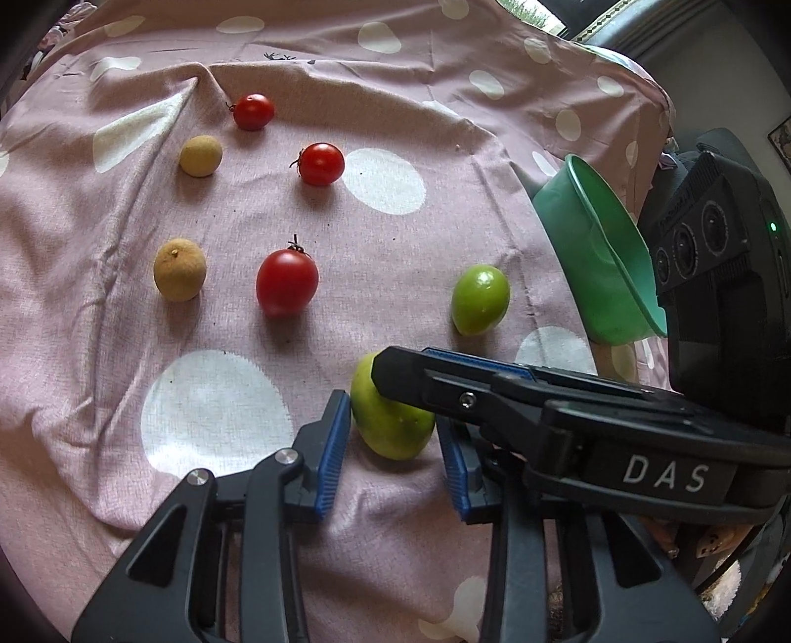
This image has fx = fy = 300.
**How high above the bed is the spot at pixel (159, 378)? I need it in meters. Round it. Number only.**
0.00

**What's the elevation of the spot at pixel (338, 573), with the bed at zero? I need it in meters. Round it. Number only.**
0.04

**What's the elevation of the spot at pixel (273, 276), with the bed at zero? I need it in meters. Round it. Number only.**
0.02

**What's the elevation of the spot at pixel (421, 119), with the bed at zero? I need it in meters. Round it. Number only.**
0.02

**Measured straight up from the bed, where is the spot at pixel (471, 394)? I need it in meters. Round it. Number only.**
0.07

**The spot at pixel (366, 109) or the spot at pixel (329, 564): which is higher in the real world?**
spot at pixel (329, 564)

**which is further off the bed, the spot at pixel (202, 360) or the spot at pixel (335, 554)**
spot at pixel (335, 554)

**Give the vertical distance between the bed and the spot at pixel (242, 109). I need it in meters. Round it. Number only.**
0.02

